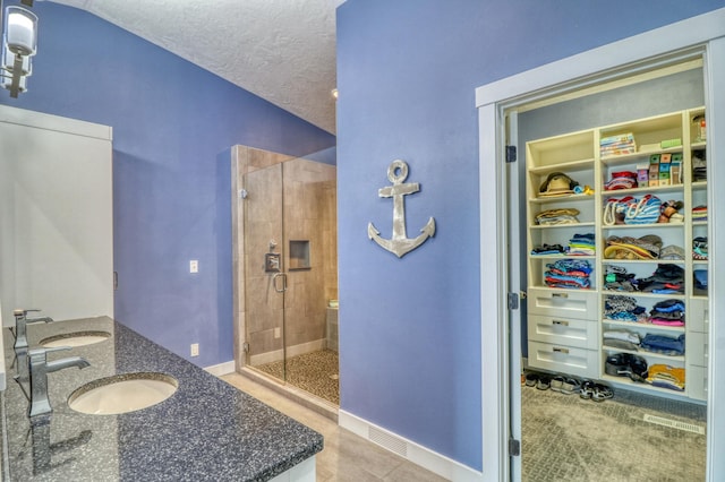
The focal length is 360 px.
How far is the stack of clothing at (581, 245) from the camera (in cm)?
316.2
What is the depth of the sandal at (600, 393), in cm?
286.4
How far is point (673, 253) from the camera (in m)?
2.752
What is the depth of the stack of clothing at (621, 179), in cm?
298.5
